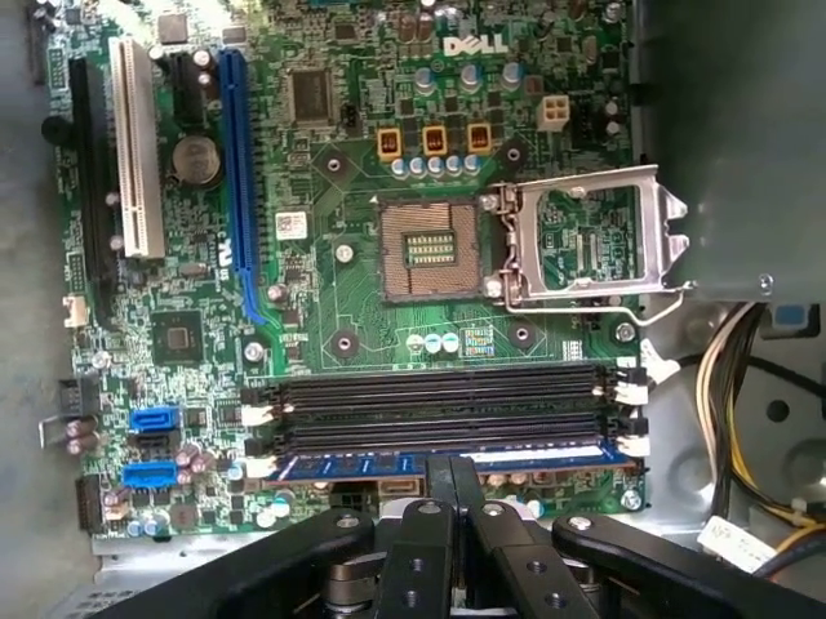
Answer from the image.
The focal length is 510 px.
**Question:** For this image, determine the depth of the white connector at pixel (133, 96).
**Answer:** about 20.0 cm

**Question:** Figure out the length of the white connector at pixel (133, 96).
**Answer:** about 8.6 cm

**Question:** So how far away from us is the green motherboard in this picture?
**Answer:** about 21.2 cm

